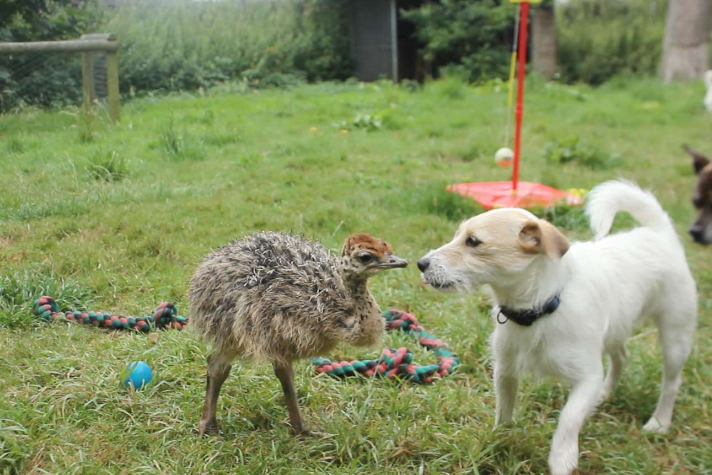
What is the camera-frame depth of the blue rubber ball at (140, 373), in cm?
352.5
